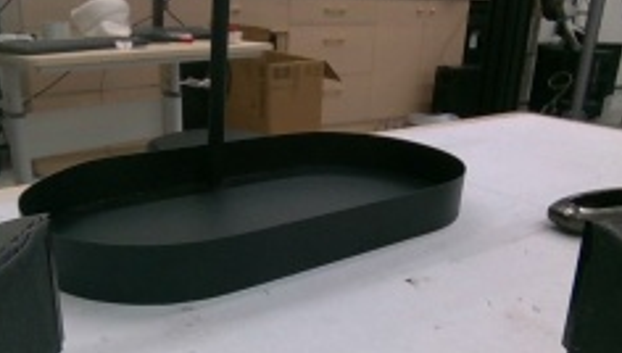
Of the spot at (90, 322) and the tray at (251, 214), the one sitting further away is the tray at (251, 214).
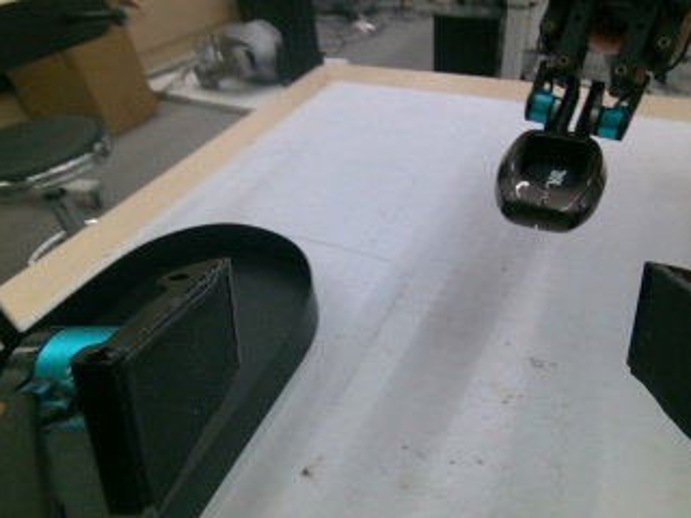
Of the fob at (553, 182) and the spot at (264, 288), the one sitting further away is the spot at (264, 288).
